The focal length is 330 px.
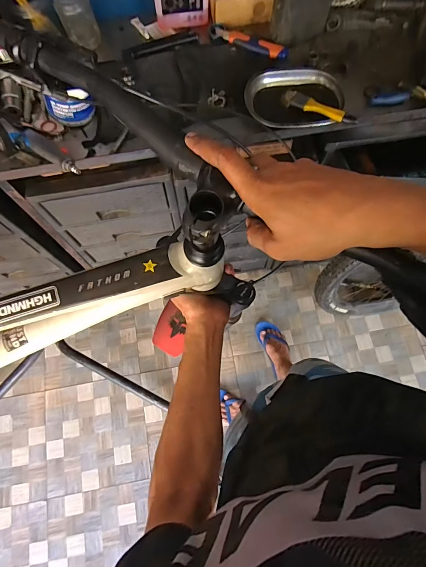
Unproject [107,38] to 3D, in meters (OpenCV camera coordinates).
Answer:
(-0.251, -0.585, 0.797)

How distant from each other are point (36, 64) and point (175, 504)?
476 mm

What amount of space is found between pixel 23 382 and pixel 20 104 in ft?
3.526

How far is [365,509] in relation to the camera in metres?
0.204

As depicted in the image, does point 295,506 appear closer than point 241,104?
Yes

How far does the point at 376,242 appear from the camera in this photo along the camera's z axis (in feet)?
0.789

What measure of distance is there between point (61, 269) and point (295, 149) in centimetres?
87.7

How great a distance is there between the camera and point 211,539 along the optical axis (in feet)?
0.834

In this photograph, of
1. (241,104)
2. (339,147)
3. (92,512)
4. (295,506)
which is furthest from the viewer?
(92,512)

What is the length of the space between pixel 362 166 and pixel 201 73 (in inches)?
19.07

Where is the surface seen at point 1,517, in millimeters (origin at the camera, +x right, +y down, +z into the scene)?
(-770, 856, 1218)

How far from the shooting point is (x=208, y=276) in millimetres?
424

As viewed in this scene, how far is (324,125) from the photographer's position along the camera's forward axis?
0.718 m

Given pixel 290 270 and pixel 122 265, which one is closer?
pixel 122 265

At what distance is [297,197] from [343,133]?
2.283 feet

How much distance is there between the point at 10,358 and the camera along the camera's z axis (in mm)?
496

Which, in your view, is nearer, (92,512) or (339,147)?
(339,147)

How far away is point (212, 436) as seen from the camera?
0.432 meters

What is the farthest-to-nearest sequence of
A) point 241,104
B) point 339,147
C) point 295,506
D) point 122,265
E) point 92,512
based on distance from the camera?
point 92,512 → point 339,147 → point 241,104 → point 122,265 → point 295,506

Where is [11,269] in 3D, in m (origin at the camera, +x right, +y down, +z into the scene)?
(-0.696, -0.049, 1.151)

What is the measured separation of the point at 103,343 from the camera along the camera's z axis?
4.678 feet

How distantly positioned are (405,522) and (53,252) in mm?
1125

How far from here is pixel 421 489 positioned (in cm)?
20.4
